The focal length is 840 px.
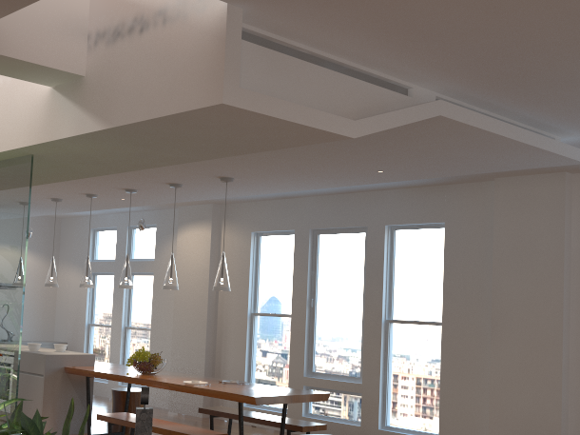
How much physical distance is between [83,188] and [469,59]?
5134 mm

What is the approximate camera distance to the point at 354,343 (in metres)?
9.16

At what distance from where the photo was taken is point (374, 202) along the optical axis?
9087mm

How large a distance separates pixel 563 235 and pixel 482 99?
2.74 meters

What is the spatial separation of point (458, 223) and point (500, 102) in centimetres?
325

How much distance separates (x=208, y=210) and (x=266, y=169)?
402cm

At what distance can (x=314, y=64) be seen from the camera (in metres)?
4.25

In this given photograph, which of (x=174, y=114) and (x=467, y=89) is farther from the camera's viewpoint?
(x=467, y=89)

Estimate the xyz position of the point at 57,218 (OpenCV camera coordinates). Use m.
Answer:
(-3.76, 0.01, 13.51)

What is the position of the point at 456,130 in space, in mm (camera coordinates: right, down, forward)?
(1009, -523, 5174)

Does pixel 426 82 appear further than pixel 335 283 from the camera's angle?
No

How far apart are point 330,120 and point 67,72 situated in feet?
4.62

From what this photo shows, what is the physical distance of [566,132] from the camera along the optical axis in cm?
594

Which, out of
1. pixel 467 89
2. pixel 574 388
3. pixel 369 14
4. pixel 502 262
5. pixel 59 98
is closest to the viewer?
pixel 369 14

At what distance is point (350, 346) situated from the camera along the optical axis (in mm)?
9191

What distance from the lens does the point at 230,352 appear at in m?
10.4

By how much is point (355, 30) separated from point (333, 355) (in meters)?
5.89

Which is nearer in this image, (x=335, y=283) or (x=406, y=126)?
(x=406, y=126)

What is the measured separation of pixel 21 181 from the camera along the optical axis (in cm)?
511

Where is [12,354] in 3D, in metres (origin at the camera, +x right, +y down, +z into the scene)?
(-1.66, 0.82, 4.97)

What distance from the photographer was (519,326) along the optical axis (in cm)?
761

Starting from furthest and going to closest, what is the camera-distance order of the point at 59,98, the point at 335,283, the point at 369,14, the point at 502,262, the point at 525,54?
the point at 335,283
the point at 502,262
the point at 59,98
the point at 525,54
the point at 369,14

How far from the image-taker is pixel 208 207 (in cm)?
1080
